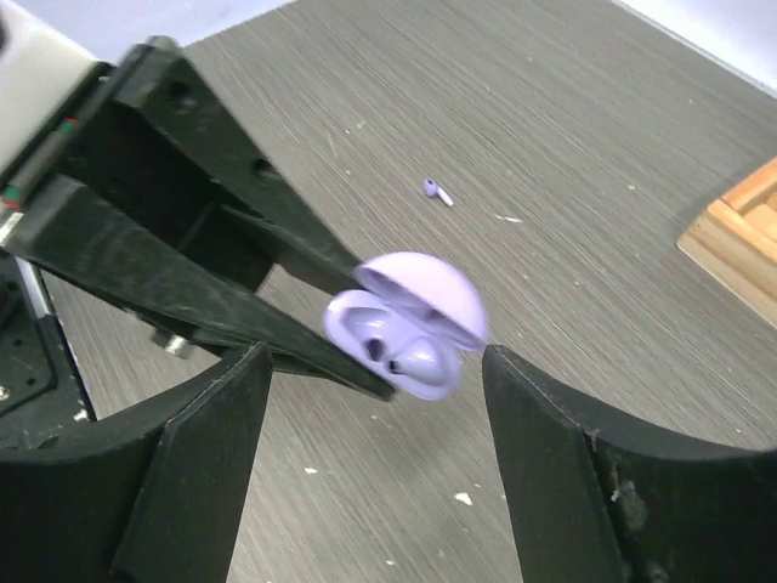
how far ahead along the gripper direction is the lilac charging case at 407,326
(Unit: cm) Answer: Approx. 1.0cm
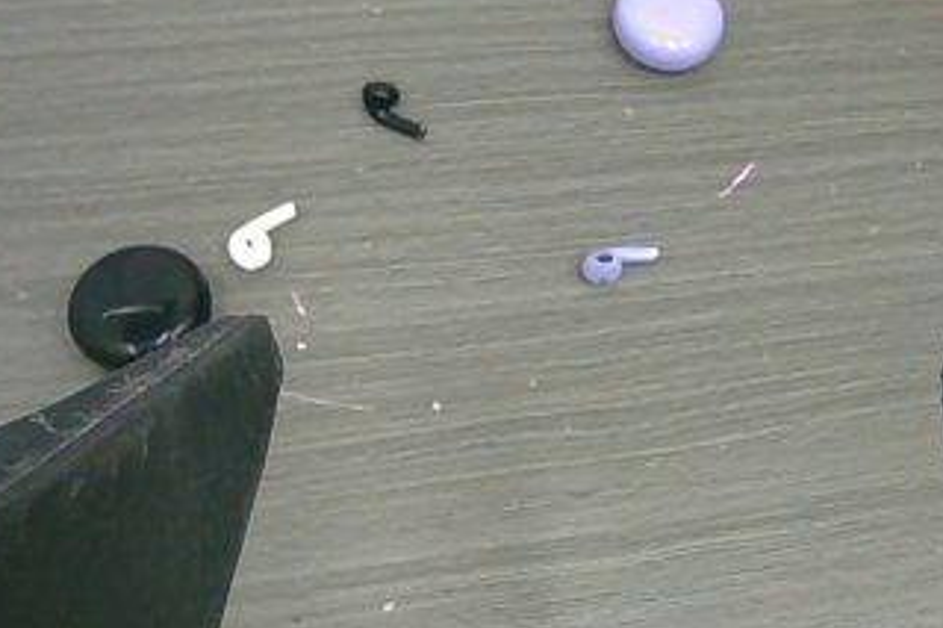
how far ahead along the gripper direction is the black case at 139,308
(Unit: cm) Answer: Approx. 15.1cm
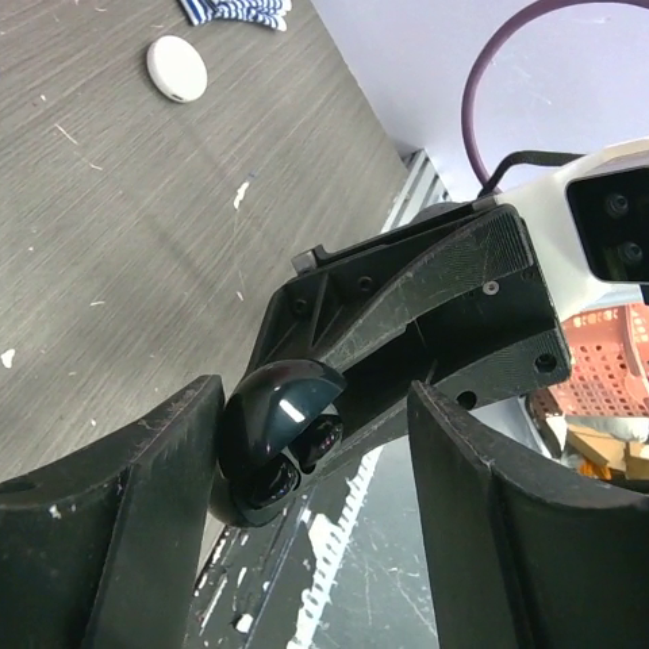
how far ahead along the gripper direction is the round white case at 176,69
(Unit: cm) Answer: Approx. 33.2cm
